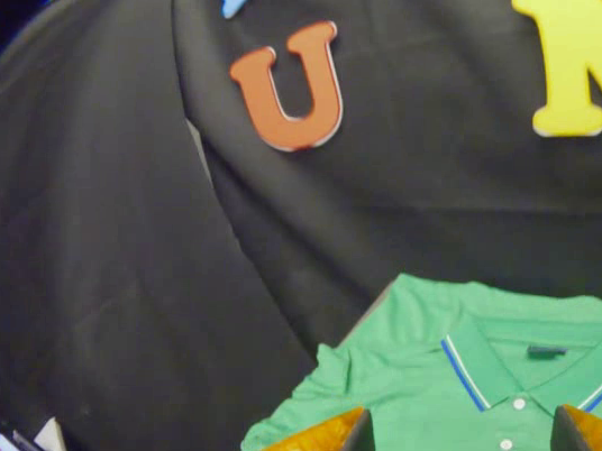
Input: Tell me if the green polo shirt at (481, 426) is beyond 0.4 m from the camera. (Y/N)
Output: N
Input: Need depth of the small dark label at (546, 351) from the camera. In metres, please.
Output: 0.220 m
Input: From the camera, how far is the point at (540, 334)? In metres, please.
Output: 0.239 m
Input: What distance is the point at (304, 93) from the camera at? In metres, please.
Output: 0.777 m
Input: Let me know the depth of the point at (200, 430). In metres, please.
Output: 0.867 m
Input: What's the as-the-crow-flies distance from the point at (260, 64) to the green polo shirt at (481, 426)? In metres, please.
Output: 0.915 m
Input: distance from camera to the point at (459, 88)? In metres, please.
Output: 0.545 m
